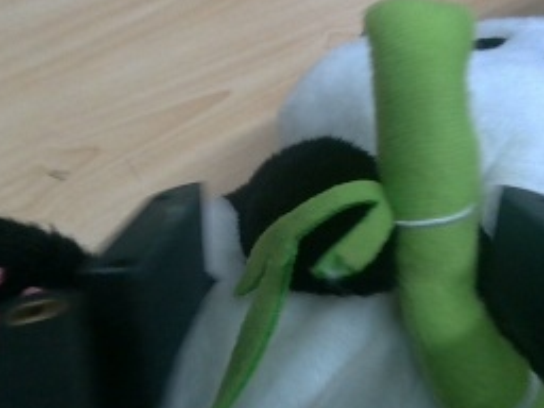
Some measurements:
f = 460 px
Seen from the camera, the point at (45, 147) lies at a depth of 23.4 centimeters.
Along the camera's viewing axis, the green bamboo stalk at (430, 211) is 8.1 centimeters out.
The point at (534, 139) sits 10.5 centimeters from the camera.
The z-distance from the camera to the point at (332, 202) is 8.4 centimeters.
